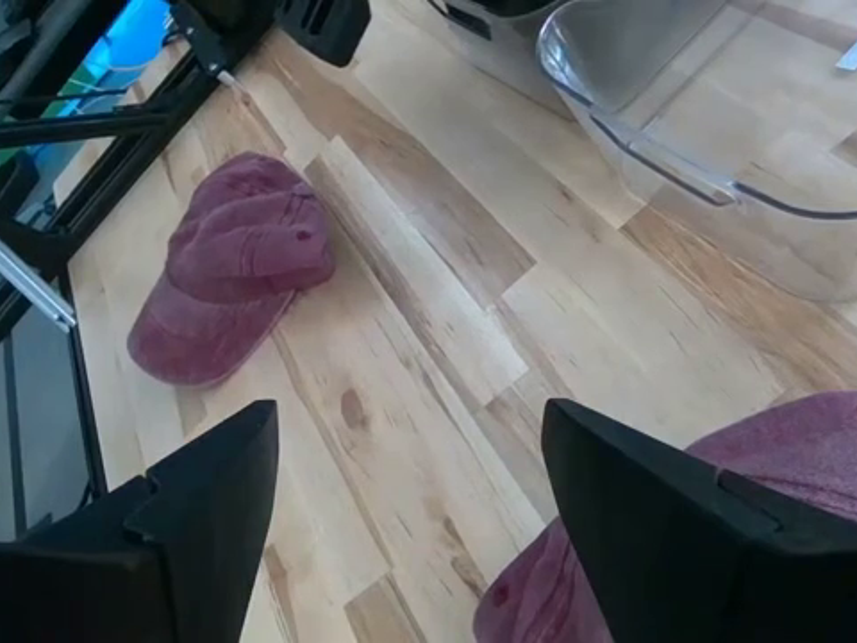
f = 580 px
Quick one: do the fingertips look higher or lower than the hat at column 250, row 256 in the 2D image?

lower

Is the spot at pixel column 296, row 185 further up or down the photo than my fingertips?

up

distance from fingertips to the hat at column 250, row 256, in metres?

0.328

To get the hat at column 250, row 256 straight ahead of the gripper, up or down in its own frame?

down

